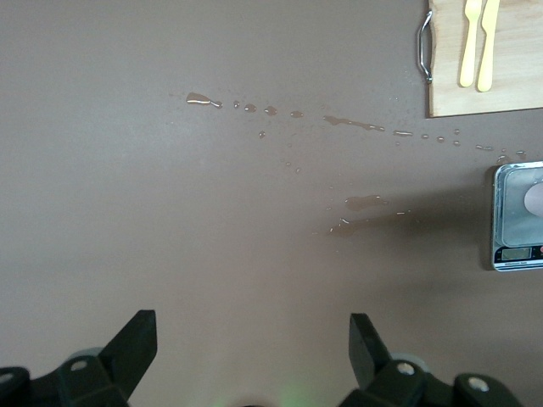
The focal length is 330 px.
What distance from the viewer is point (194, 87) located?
1.898 feet

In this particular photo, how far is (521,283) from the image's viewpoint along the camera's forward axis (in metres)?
0.647

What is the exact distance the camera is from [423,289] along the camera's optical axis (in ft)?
2.132

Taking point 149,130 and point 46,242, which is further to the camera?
point 46,242

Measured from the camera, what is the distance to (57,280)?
645 millimetres

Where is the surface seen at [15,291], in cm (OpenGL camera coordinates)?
(-51.5, -16.8, -64.9)

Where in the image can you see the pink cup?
[534,197]

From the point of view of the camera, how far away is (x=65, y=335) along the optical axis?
668mm

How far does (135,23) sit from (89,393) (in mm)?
622

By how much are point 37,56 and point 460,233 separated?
2.734 feet

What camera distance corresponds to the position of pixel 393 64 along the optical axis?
0.570 meters

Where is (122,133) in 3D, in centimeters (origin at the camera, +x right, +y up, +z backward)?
(-27.5, 13.4, -59.3)

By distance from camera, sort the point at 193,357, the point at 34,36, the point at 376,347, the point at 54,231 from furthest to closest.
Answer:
the point at 193,357
the point at 54,231
the point at 34,36
the point at 376,347

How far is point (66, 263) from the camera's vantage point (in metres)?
0.639

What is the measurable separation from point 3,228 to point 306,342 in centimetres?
63.2

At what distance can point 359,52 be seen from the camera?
0.567 metres

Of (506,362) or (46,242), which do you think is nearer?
(46,242)

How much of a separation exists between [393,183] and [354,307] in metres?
0.256
